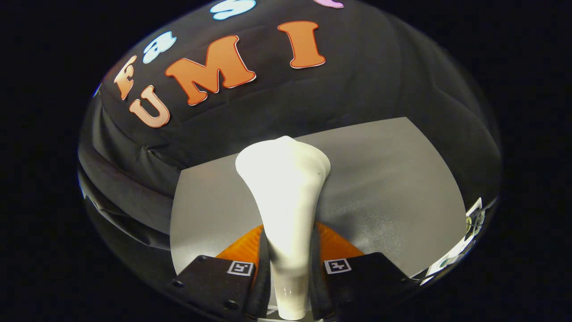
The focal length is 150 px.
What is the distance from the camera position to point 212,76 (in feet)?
1.614

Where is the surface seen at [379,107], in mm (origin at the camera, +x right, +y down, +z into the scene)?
(572, -434, 735)

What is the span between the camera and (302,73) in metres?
0.589

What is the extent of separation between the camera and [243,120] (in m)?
0.766

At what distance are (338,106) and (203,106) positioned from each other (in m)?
0.762

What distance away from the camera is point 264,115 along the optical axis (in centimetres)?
76.6

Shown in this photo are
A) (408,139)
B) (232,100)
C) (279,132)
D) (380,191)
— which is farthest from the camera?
(279,132)

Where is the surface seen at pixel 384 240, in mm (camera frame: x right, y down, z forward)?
(137, 123, 152)

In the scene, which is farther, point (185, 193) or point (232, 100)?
point (232, 100)

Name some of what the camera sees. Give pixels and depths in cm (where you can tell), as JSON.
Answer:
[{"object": "marker tag", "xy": [338, 266], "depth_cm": 6.3}, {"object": "white garment steamer", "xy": [286, 196]}]

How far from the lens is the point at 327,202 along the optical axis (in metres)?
0.216

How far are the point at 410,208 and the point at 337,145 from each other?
199mm

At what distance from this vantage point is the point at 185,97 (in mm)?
531

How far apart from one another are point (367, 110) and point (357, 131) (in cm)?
67.2

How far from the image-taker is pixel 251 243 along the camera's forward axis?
0.330 feet

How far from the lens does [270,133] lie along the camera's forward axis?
34.42 inches

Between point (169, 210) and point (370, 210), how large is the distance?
412mm

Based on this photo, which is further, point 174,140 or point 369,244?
point 174,140
